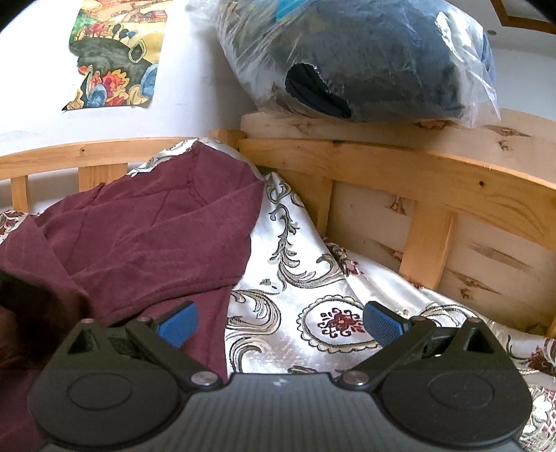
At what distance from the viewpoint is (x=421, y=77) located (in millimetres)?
147

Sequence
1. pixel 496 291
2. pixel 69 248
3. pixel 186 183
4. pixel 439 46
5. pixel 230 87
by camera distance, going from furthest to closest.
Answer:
1. pixel 230 87
2. pixel 186 183
3. pixel 69 248
4. pixel 496 291
5. pixel 439 46

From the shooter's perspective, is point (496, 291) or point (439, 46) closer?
point (439, 46)

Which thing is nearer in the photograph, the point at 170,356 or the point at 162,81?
the point at 170,356

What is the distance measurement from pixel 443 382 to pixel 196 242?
274 mm

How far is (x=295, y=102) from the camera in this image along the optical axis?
309mm

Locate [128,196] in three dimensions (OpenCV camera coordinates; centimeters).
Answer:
(-23.9, -6.9, 34.8)

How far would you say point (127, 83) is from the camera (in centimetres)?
45.2

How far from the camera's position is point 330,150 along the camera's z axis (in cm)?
33.1

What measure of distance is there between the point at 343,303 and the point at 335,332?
0.037m

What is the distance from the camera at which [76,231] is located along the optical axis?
0.916ft

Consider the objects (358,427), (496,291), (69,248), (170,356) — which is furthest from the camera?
(69,248)

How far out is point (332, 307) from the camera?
0.213 metres

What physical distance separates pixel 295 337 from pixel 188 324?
3.93 inches

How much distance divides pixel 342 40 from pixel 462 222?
0.219 meters

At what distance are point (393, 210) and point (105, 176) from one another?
55.1 centimetres

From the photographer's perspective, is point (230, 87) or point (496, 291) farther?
point (230, 87)

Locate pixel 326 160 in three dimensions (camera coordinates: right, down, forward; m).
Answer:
(0.061, -0.111, 0.340)

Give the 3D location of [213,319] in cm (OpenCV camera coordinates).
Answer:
(-5.5, 6.3, 19.6)

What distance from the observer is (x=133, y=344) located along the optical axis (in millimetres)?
73

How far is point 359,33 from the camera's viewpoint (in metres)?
0.173

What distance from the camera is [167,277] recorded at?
0.237 m

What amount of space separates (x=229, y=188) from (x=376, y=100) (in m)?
0.240
